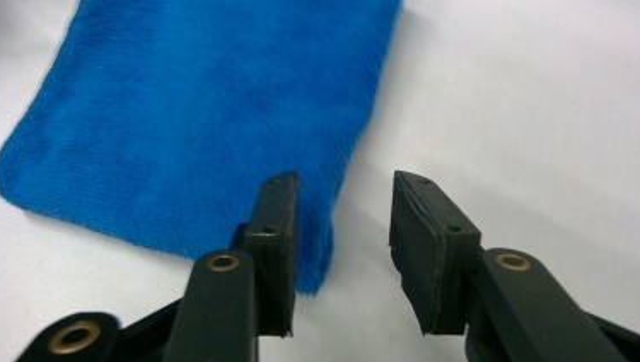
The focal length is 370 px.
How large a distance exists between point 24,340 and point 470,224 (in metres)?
0.17

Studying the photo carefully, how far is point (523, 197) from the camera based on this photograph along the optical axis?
5.20 inches

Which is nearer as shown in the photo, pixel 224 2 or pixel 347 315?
pixel 347 315

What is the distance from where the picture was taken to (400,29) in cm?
17.2

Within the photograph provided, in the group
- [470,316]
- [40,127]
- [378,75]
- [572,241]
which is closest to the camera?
[470,316]

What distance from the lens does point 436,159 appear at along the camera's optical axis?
0.14m

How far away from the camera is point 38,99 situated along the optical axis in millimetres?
181

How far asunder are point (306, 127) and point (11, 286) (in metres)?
0.14

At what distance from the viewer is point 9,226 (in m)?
0.16

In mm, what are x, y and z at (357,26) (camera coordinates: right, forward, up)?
(17, 164, 69)

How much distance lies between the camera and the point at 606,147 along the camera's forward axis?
0.13 m

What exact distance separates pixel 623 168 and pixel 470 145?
0.05 m

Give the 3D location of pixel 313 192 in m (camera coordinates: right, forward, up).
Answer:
(-0.002, 0.126, -0.004)

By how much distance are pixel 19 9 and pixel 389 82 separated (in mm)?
242

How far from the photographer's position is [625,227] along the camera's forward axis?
0.403 feet

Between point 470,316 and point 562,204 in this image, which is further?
point 562,204

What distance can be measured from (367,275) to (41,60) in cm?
21.7

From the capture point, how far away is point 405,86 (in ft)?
0.52

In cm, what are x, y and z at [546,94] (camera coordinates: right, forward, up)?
(8.9, 14.6, 3.4)

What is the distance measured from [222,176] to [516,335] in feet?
0.37

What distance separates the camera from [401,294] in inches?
4.95

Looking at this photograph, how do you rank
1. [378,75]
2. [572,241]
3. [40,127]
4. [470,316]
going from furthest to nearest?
[40,127], [378,75], [572,241], [470,316]
